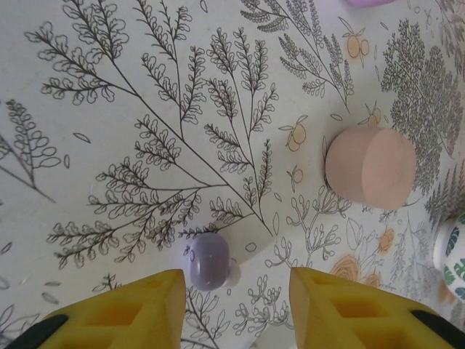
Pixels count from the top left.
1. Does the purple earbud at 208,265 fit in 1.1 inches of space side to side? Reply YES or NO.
YES
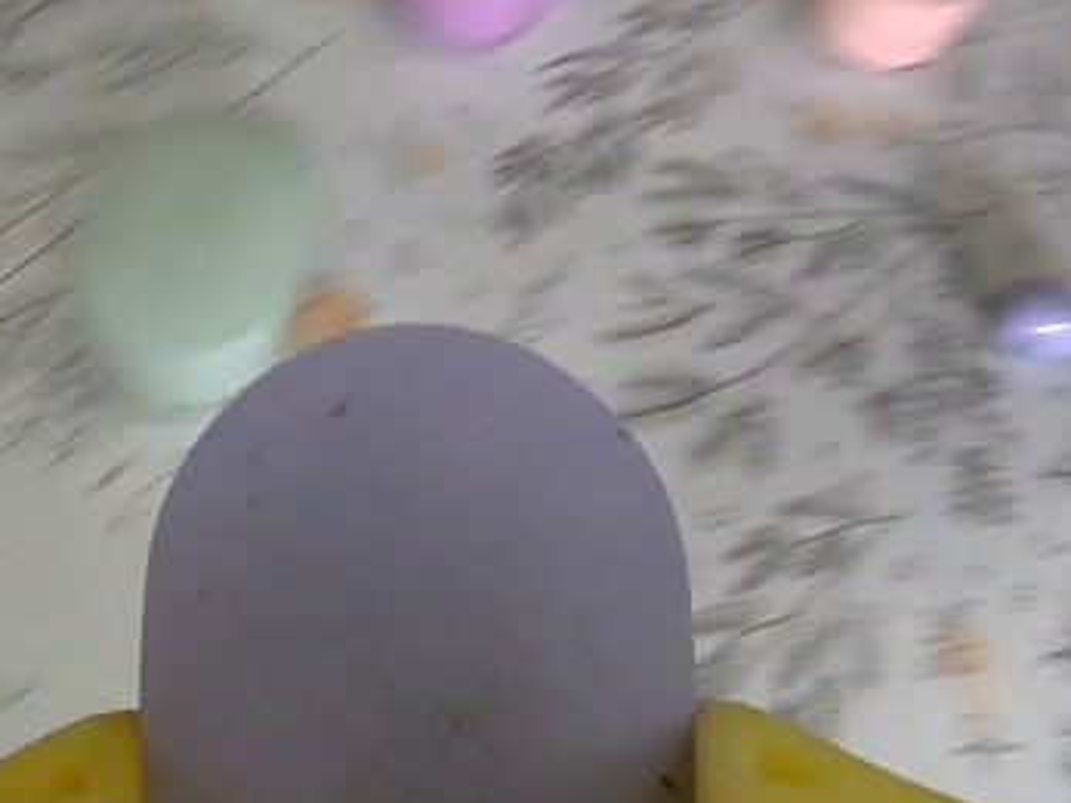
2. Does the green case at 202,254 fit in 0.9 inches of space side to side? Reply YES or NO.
NO
